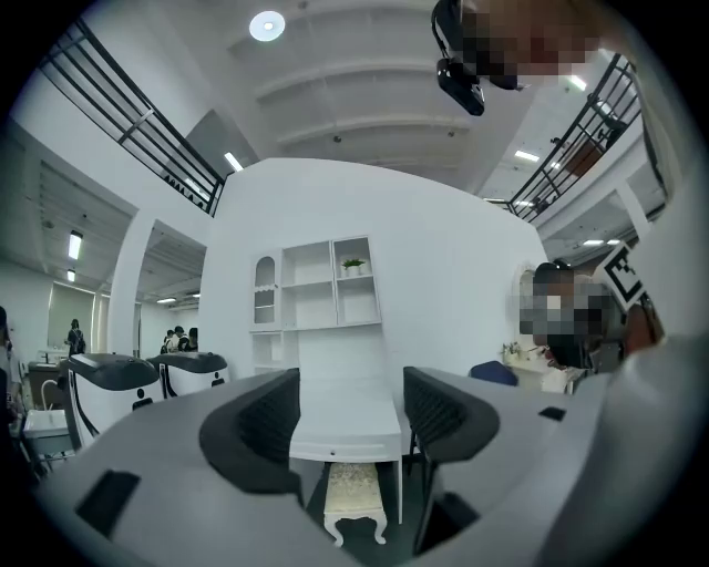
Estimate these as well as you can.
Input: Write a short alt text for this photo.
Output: Gripper's wide-angle view of a white desk and shelves in a bright, high-ceilinged hall.
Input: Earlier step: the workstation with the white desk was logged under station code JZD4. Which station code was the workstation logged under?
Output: The workstation was logged under station code JZD4.
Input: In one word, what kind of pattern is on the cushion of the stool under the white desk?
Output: Floral
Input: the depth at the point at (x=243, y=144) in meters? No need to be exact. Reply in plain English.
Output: Depth: 2.6 metres.
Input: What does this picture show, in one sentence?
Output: A fisheye view from a gripper shows a white desk with shelves above it and a stool beneath it, in a large white room with people in the background.
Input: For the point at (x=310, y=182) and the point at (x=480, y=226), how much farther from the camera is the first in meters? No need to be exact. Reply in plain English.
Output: Approximately 0.4 metres.
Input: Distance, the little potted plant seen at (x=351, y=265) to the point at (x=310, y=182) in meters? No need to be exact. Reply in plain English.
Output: ~1.3 metres
